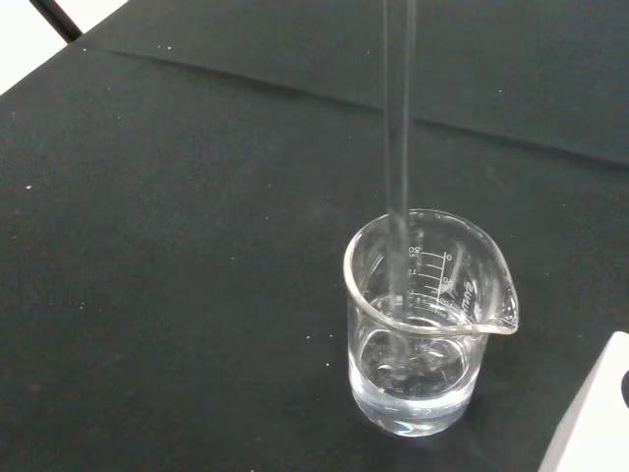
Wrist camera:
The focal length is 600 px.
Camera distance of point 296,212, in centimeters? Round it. 41 centimeters.
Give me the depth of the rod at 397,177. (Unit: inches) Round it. 17 inches.
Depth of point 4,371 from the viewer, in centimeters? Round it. 33 centimeters.
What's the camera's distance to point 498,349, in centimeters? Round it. 33 centimeters.
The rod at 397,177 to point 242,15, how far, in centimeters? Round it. 27 centimeters.
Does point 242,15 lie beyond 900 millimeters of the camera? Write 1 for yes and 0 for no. 0
